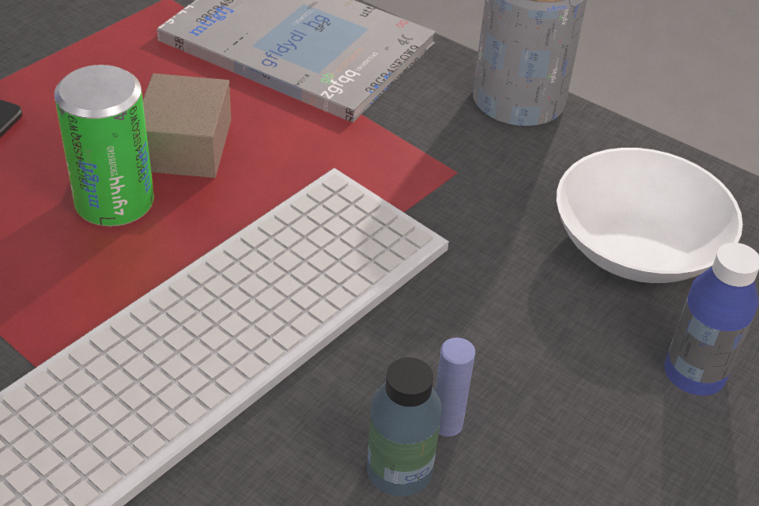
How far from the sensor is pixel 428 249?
0.938m

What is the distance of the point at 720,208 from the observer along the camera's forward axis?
0.965m

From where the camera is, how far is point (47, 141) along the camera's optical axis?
1031 millimetres

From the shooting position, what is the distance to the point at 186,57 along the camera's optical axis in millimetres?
1132

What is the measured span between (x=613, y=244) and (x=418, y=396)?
31.5cm

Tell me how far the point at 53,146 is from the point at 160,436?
0.350m

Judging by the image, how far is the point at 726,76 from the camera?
2560mm

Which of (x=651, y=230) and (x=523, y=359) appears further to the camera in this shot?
(x=651, y=230)

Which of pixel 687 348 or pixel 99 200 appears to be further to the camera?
pixel 99 200

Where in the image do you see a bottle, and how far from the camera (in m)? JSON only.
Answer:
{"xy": [404, 429], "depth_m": 0.736}

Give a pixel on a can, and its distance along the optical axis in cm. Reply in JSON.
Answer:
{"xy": [105, 144], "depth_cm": 89.2}

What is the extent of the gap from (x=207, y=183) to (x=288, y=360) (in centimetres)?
22.4

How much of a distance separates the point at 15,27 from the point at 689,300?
721 millimetres

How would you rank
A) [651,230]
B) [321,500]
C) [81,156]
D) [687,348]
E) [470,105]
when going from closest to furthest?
1. [321,500]
2. [687,348]
3. [81,156]
4. [651,230]
5. [470,105]

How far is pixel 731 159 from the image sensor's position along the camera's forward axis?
235.5cm

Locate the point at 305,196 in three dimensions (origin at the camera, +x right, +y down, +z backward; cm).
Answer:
(-6.2, -4.8, -97.2)

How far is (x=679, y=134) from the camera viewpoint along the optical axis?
7.891 feet

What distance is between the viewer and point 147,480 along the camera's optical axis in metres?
0.775

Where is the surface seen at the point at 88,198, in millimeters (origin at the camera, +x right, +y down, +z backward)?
(-236, -45, -934)
